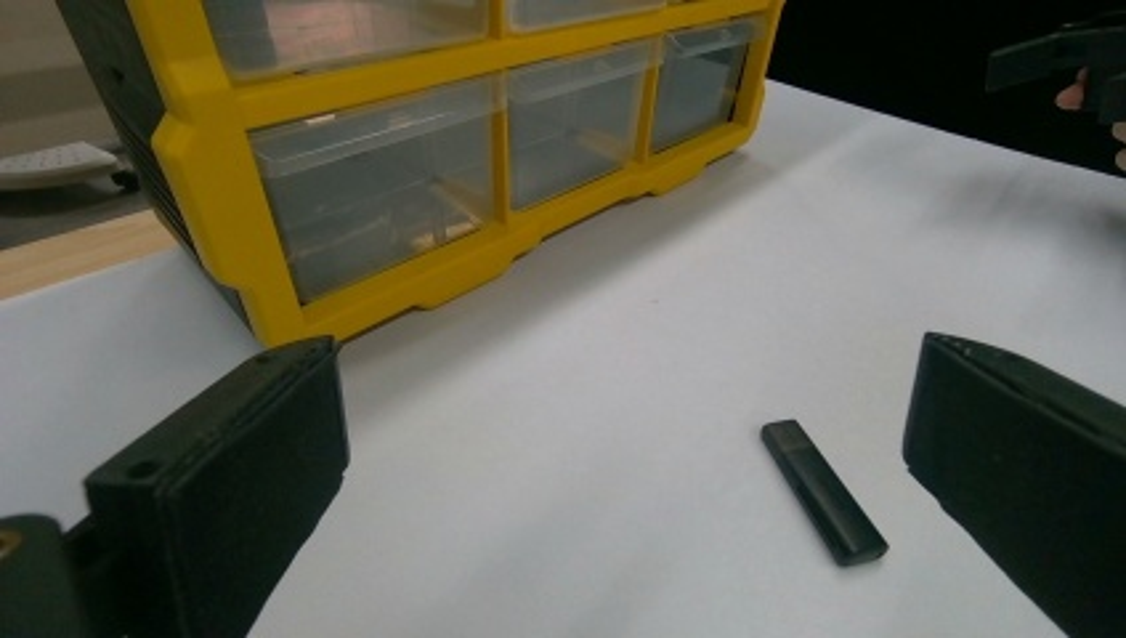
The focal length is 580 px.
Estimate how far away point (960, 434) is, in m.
0.080
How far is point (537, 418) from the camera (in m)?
0.245
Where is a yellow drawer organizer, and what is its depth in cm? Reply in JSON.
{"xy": [391, 136], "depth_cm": 23.2}
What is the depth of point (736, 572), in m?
0.197
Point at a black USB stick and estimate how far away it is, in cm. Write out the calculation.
Location: (851, 535)
Opposite edges: (770, 424), (866, 558)
Apparent span = √((866 − 770)² + (558 − 424)²) = 165 px
Physical span ≈ 6.0 cm
Depth = focal length × physical span / apparent span = 580 × 6.0 / 165 = 21.1 cm
